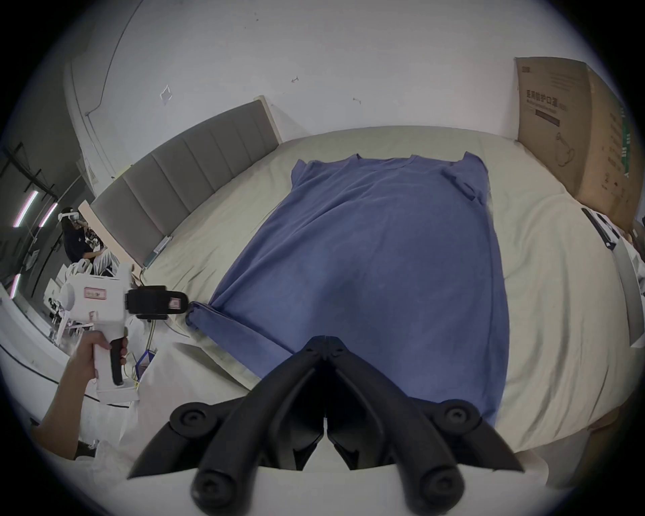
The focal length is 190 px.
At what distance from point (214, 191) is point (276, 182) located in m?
0.436

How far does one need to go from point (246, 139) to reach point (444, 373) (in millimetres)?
1224

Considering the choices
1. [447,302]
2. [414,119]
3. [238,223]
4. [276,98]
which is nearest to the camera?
[447,302]

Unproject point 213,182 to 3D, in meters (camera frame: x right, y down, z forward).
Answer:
(-0.530, -0.369, 0.793)

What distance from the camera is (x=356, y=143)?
0.687 m

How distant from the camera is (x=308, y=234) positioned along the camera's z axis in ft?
1.064

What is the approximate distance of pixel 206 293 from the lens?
1.065 ft

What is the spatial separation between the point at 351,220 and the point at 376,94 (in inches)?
36.58

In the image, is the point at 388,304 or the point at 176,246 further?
the point at 176,246

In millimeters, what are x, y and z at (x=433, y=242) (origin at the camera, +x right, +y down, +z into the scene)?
(165, -23, 252)

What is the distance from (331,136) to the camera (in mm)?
883

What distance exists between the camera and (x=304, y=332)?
0.214 m

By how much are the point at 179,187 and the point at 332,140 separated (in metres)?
0.730

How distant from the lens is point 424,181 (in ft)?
1.175

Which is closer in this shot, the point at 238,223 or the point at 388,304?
the point at 388,304

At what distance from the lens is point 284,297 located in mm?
263

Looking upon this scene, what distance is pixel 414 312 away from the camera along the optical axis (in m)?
0.197

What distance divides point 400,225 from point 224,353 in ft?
1.107

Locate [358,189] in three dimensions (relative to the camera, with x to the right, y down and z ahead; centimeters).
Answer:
(7.8, -14.8, 39.0)

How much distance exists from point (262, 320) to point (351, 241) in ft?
0.579

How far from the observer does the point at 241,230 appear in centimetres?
44.6

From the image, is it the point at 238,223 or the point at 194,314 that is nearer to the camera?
the point at 194,314

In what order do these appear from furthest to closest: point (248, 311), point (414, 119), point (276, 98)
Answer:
point (276, 98)
point (414, 119)
point (248, 311)
